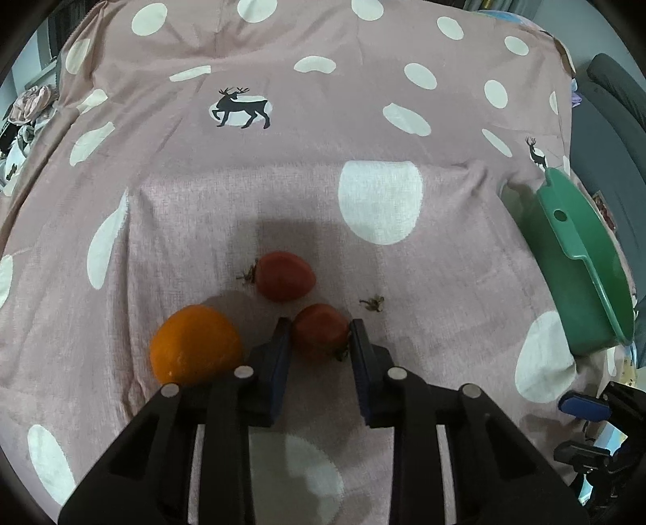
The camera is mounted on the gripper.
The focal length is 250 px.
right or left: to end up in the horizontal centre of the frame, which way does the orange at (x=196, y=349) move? right
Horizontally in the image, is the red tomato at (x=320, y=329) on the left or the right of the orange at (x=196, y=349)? right
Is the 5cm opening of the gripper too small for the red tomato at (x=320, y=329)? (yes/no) no
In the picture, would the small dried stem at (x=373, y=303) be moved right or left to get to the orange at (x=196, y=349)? left
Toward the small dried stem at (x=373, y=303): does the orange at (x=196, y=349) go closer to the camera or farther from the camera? farther
